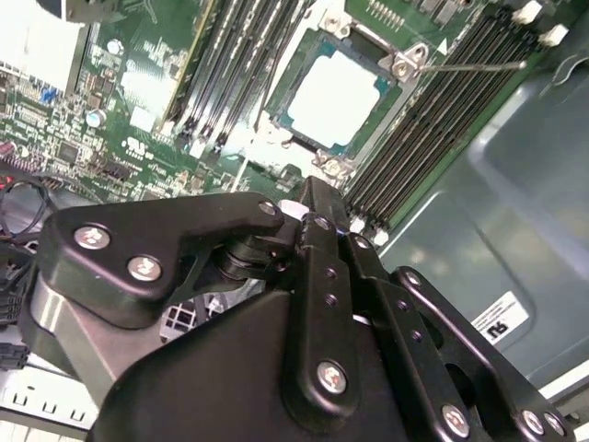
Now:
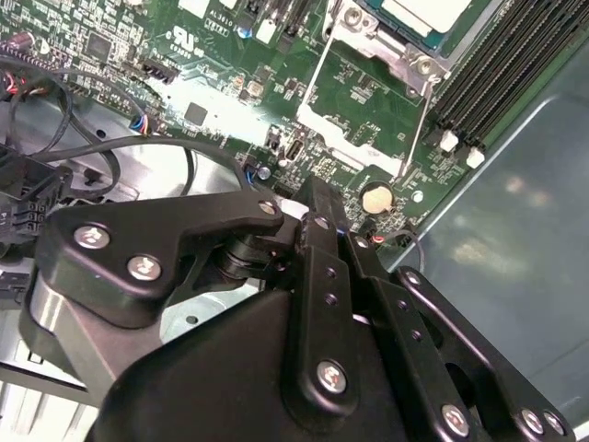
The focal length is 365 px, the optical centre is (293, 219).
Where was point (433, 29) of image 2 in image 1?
[335, 143]
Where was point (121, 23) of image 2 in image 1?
[85, 135]
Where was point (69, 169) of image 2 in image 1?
hidden
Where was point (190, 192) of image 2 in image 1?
hidden
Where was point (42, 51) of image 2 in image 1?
[23, 154]
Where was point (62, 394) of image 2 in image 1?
[41, 427]
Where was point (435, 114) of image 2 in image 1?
[348, 201]
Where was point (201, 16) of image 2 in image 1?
[148, 130]
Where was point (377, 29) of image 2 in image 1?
[291, 141]
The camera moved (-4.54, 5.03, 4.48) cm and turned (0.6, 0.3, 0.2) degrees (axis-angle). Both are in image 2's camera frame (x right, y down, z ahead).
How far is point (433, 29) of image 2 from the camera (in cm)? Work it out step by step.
Same point in image 1: (335, 143)
Lens distortion: small
Corrected for the turn = (335, 143) rotated by (-0.6, -0.3, -0.2) degrees = (333, 147)
Shift in y = 147 - 29 = 118 px
Pixels from centre = 147 - 219 = -72 px
Depth = (focal length * move down - pixels from centre * move ahead) / shift = (365 * 5.03 - (-72) * 4.48) / 118 = (1835.95 - (-322.56)) / 118 = 2158.51 / 118 = 18.3 cm
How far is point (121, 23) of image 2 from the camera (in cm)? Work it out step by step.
Same point in image 1: (85, 135)
Lens distortion: small
Corrected for the turn = (85, 135) rotated by (-0.6, -0.3, -0.2) degrees = (83, 139)
Shift in y = 139 - 23 = 116 px
Pixels from centre = 139 - 219 = -80 px
Depth = (focal length * move down - pixels from centre * move ahead) / shift = (365 * 5.03 - (-80) * 4.48) / 116 = (1835.95 - (-358.4)) / 116 = 2194.35 / 116 = 18.9 cm
